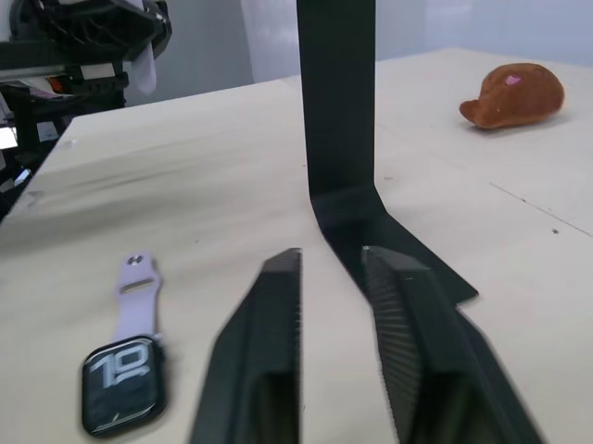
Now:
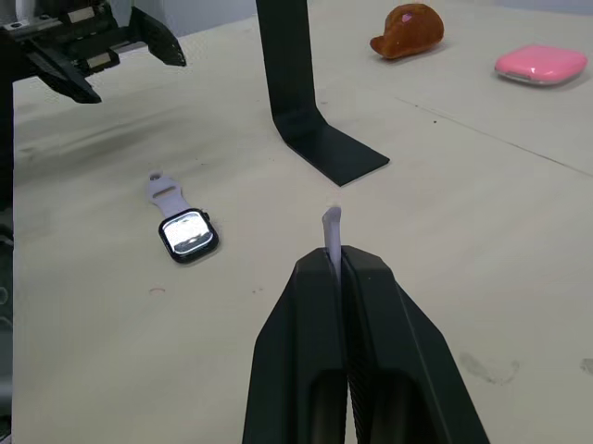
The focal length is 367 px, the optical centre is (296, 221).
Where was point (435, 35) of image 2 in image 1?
[552, 104]
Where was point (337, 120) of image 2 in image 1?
[402, 207]
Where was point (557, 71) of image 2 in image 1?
out of view
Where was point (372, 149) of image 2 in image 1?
[449, 265]
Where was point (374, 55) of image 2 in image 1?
[464, 122]
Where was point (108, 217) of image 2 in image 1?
[52, 313]
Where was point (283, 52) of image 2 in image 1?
[331, 111]
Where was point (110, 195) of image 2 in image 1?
[75, 277]
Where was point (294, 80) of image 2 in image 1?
[344, 150]
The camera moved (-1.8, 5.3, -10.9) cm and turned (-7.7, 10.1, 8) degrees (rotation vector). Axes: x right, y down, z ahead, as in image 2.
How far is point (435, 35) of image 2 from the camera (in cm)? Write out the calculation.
Same point in image 1: (552, 104)
Lens distortion: small
Corrected for the turn = (552, 104) rotated by (7.7, -10.1, -8) degrees = (456, 32)
Shift in x = 456 - 435 = 21 px
Pixels from centre = 456 - 296 = 160 px
Depth = (focal length × move right - pixels from centre × move ahead) / shift = (367 × (-1.8) - 160 × (-10.9)) / 21 = (-660.6 - (-1744)) / 21 = 1083.4 / 21 = 51.6 cm
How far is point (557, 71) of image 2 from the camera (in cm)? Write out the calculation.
Same point in image 1: out of view, so can't triangulate
Depth ≈ 38.7 cm
